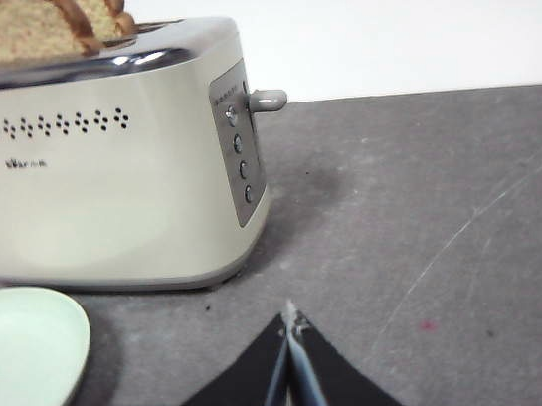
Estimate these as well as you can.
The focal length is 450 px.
<question>If the bread at 24,34 were nudged slightly to the left in the image, would the gap between it and the toaster at 114,160 in the photo shrink?</question>
<answer>no</answer>
<question>If the toaster at 114,160 were slid straight up to the top edge of the photo, would it still be in the left half?</question>
<answer>yes</answer>
<question>With 12 o'clock as straight ahead, which is closer to the direction of the plate at 14,359 for a viewer in front of the camera looking back at it: 3 o'clock or 9 o'clock?</question>
<answer>3 o'clock</answer>
<question>If the items were numbered upward starting from the bottom of the picture, which of the toaster at 114,160 or the bread at 24,34 gets the larger number?</question>
<answer>the bread</answer>
<question>In the camera image, does the bread at 24,34 fail to be on the gripper's left?</question>
<answer>no</answer>
